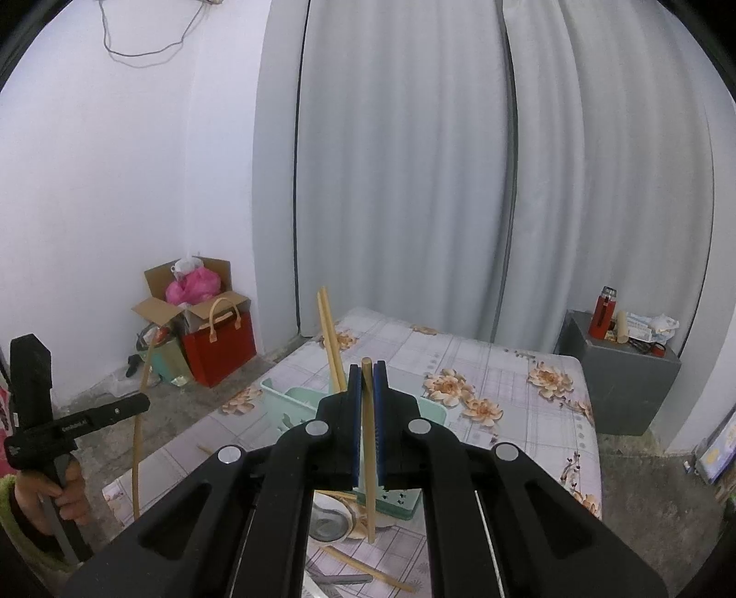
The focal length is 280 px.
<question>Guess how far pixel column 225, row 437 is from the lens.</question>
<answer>34.1 cm</answer>
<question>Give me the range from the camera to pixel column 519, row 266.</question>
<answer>88.4 cm</answer>
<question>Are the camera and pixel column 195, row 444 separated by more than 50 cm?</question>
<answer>no</answer>
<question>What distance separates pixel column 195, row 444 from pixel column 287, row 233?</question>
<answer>114.4 cm</answer>
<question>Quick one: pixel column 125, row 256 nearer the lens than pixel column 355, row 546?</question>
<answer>no</answer>
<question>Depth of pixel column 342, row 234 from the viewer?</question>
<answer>127.1 cm</answer>
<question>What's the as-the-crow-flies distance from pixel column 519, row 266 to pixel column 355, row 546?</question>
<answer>94.8 cm</answer>
